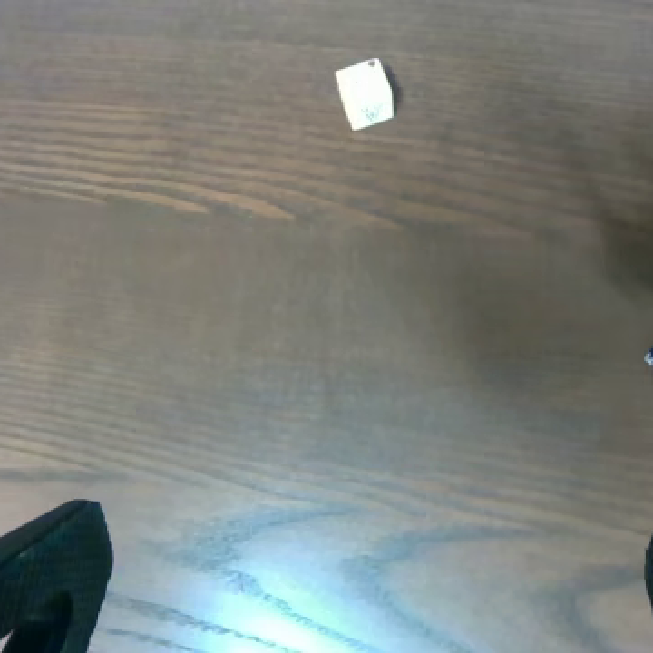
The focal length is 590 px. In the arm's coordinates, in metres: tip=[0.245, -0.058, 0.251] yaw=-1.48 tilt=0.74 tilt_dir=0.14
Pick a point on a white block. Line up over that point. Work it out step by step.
White block: pixel (361, 80)
Going straight down, the gripper lands at: (391, 507)
Error right in the image ≈ -0.019 m
Error up in the image ≈ 0.271 m
Image right, in the arm's axes = (cos(yaw), sin(yaw)) = (cos(-1.48), sin(-1.48)) = (0.091, -0.996)
Image up, in the arm's axes = (-sin(yaw), cos(yaw)) = (0.996, 0.091)
Move = error right × image right + error up × image up = -0.019 × (0.091, -0.996) + 0.271 × (0.996, 0.091) = (0.268, 0.044) m
Target = tip + move = (0.245, -0.058) + (0.268, 0.044) = (0.513, -0.014) m
Length of the move = √(0.268² + 0.044²) = 0.272 m
Lined up before moving (within 0.02 m)? 0.272 ≥ 0.02, so no
